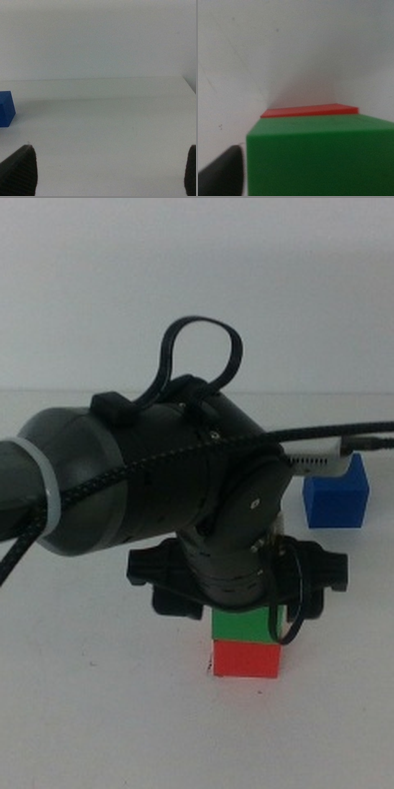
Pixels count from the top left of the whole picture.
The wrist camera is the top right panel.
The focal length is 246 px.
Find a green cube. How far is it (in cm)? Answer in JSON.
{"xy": [330, 158], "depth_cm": 7.2}
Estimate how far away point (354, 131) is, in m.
0.073
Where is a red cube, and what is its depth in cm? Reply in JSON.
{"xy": [311, 111], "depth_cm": 15.3}
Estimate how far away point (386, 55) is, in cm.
17.2
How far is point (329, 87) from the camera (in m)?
0.171
